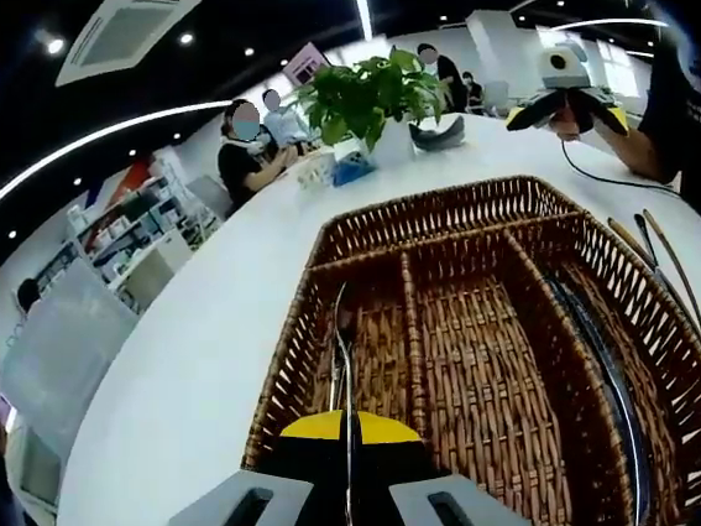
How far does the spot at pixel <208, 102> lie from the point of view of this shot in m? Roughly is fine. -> 3.81 m.
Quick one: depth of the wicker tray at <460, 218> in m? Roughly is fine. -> 0.27 m.
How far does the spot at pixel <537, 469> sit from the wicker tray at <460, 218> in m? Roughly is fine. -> 0.25 m.
